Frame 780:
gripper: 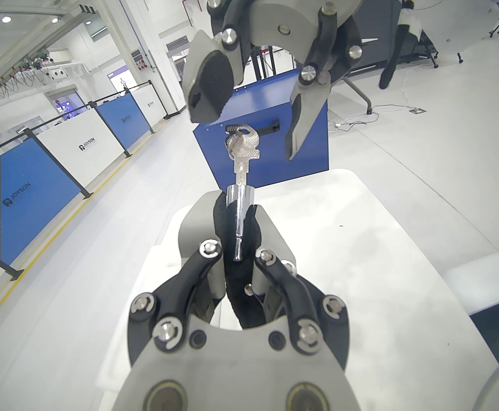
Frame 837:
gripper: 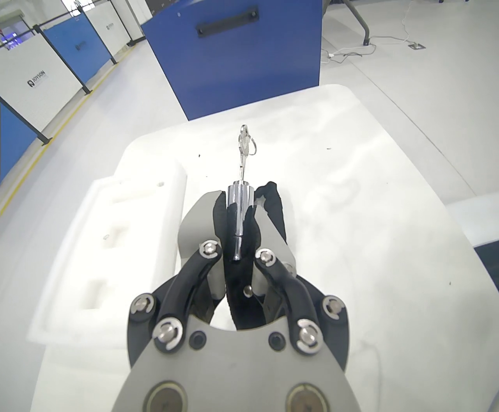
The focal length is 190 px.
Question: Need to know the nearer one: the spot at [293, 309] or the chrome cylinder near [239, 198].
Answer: spot at [293, 309]

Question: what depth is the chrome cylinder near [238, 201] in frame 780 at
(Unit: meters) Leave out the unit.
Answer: 0.12

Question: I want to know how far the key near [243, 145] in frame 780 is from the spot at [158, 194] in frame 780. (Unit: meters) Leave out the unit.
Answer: 2.32

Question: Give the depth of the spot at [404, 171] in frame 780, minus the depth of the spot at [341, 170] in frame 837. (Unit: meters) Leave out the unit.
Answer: 1.00

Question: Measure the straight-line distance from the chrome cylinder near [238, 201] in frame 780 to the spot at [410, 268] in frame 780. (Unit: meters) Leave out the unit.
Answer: 0.37

